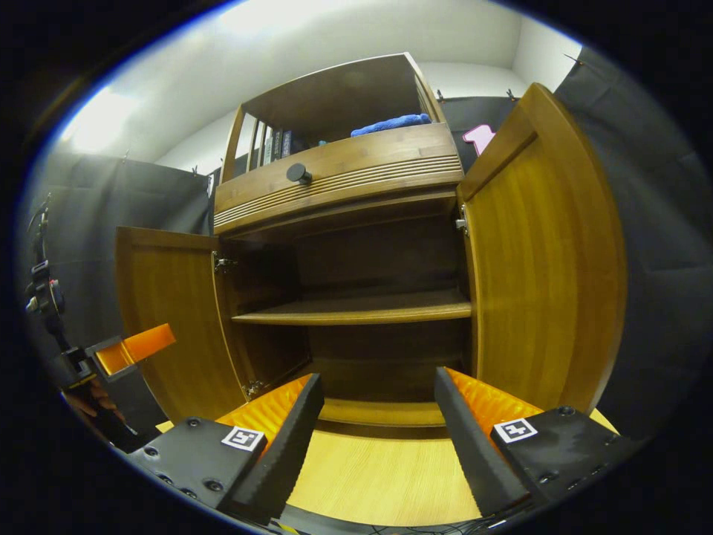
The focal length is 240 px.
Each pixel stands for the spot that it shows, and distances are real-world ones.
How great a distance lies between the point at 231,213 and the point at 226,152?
313mm

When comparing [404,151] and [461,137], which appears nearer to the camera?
[404,151]

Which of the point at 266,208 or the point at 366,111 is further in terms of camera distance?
the point at 366,111

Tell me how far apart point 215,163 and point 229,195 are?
4.538ft

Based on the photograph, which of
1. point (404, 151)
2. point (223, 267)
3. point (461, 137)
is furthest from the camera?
point (461, 137)

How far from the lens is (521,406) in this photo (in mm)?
70

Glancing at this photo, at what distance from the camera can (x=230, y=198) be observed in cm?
43.6

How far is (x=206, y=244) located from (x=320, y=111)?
0.67m

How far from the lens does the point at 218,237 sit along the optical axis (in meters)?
0.45

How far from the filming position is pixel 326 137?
81.3 centimetres

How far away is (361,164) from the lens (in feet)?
1.07

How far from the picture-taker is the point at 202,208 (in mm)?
1193

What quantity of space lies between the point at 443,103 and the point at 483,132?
0.30m

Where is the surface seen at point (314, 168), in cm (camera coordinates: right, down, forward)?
(-7.2, -18.8, 36.0)

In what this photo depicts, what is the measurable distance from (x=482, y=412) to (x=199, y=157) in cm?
208.2

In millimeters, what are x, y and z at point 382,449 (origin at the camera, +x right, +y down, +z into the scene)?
(47, 439, 357)

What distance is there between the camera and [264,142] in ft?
2.35

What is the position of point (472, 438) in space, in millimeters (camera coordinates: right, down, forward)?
(43, 73, 59)

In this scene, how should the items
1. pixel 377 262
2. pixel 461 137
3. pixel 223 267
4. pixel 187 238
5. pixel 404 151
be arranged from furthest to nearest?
pixel 461 137, pixel 377 262, pixel 223 267, pixel 187 238, pixel 404 151

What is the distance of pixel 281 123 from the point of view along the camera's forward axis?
725 mm

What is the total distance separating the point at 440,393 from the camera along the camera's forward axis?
0.12 metres

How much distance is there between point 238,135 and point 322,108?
0.32 m
